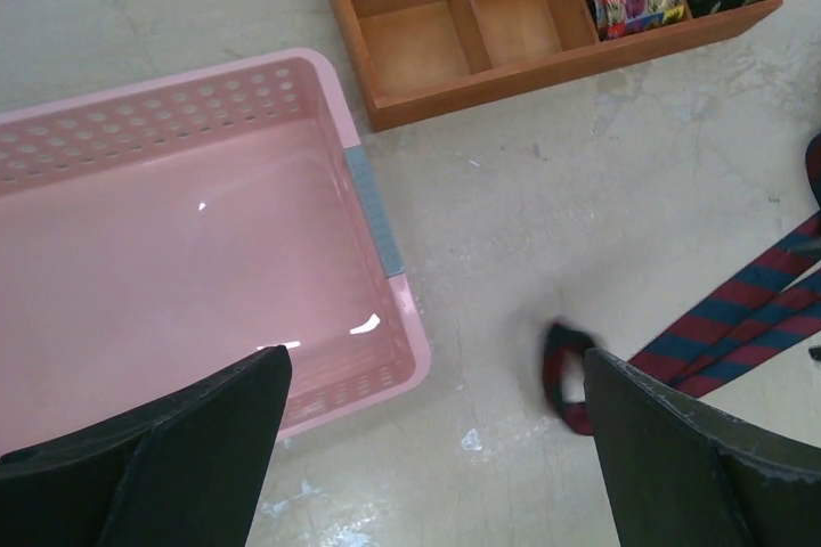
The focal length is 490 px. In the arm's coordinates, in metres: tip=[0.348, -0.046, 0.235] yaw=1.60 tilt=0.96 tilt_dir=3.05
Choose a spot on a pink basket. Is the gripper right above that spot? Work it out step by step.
Pink basket: pixel (181, 244)
Where the gripper would land: (400, 343)
Gap right in the image ≈ -0.149 m
Gap up in the image ≈ 0.065 m
Image right, in the arm's axes = (cos(yaw), sin(yaw)) = (cos(1.60), sin(1.60)) = (-0.029, 1.000)
Image up, in the arm's axes = (-sin(yaw), cos(yaw)) = (-1.000, -0.029)
Move = gap right × image right + gap up × image up = -0.149 × (-0.029, 1.000) + 0.065 × (-1.000, -0.029) = (-0.061, -0.151) m
New position = tip + move = (0.348, -0.046) + (-0.061, -0.151) = (0.287, -0.197) m
Length of the move = √((-0.061)² + (-0.151)²) = 0.163 m
Lined up (within 0.02 m)? 0.163 ≥ 0.02, so no
